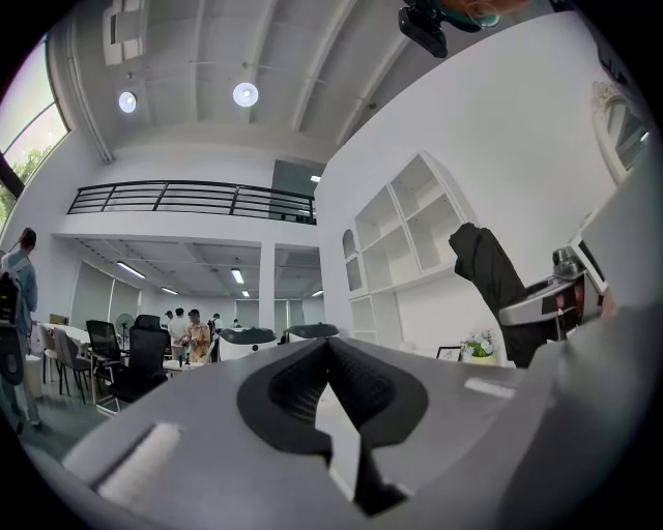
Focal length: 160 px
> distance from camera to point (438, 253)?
Its depth is about 0.85 m.
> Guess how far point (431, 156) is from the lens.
The camera is 0.71 m from point (431, 156).
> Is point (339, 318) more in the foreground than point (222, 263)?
yes
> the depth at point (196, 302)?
That's 4.55 m.
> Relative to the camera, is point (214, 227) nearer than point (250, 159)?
yes
